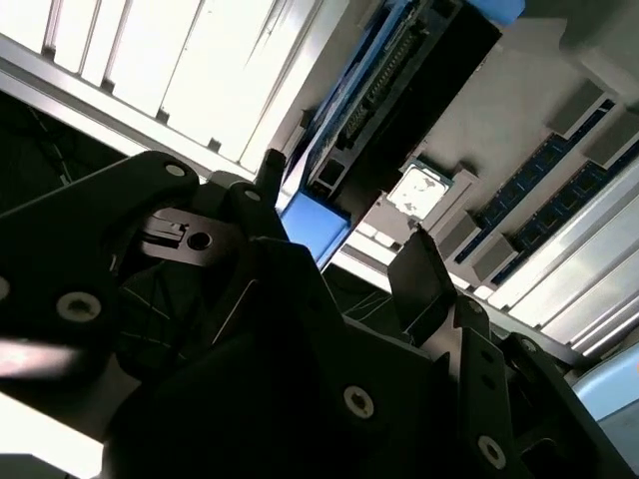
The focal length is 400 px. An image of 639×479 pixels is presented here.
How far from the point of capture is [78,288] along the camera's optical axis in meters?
0.062

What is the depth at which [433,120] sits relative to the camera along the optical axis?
11.6 centimetres

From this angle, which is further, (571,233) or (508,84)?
(571,233)

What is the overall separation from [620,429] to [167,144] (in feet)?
1.547

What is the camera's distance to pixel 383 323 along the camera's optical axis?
4.828ft

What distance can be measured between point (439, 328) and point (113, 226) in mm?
92

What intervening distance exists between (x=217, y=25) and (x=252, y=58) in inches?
1.10

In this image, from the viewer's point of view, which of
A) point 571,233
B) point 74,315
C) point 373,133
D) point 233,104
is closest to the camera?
point 74,315

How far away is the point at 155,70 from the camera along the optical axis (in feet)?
0.850

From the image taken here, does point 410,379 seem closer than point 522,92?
Yes

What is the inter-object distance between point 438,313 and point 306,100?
0.186 m

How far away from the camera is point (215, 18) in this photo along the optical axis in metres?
0.242

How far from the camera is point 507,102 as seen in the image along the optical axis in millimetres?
254

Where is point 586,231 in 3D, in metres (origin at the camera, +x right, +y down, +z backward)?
(0.209, -0.005, -0.305)

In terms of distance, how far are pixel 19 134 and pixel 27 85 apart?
112.0cm

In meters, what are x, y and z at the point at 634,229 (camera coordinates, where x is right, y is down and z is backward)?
(0.244, -0.007, -0.302)

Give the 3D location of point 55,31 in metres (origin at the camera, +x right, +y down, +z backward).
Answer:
(-0.168, -0.132, -0.249)

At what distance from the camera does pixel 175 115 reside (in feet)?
0.896

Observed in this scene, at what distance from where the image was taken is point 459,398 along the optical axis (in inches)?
3.06

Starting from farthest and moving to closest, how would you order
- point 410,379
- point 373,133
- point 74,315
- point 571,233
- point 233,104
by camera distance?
point 571,233
point 233,104
point 373,133
point 410,379
point 74,315

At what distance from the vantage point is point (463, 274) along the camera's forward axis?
1.053 feet

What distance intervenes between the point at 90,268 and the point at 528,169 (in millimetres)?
273

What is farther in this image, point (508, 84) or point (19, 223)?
point (508, 84)
